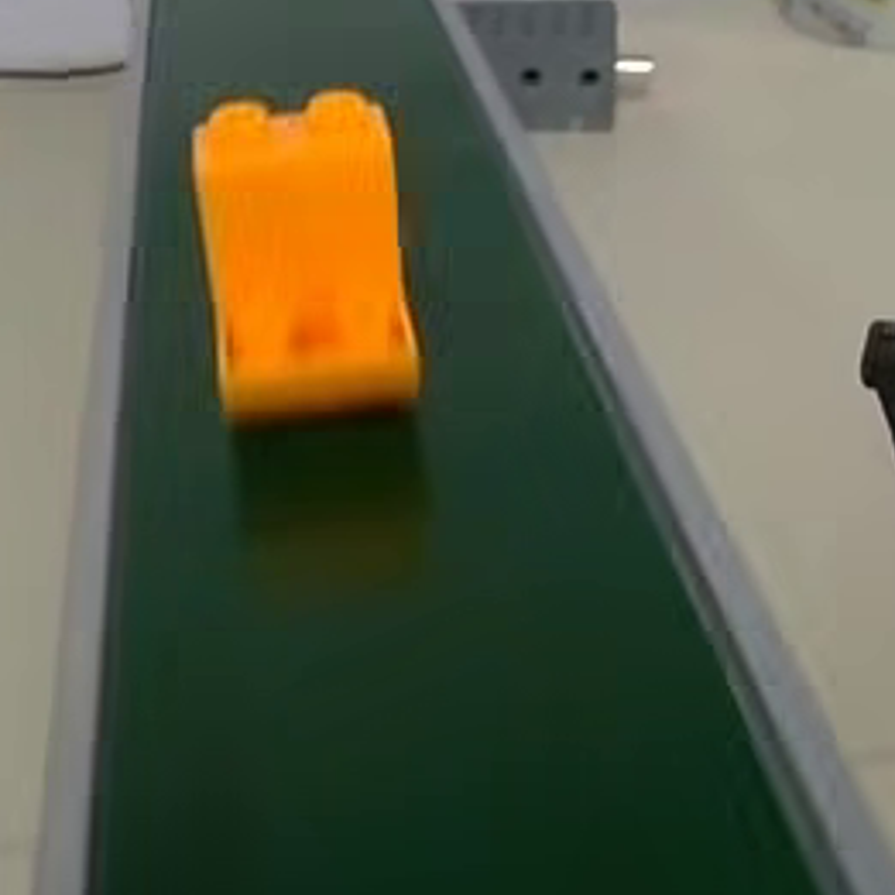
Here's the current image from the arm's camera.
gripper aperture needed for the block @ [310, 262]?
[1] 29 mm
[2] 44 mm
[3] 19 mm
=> 1
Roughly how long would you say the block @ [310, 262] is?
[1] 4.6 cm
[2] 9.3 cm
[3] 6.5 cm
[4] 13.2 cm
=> 1
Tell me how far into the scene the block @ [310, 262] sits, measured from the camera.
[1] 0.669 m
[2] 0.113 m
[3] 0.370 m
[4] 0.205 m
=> 4
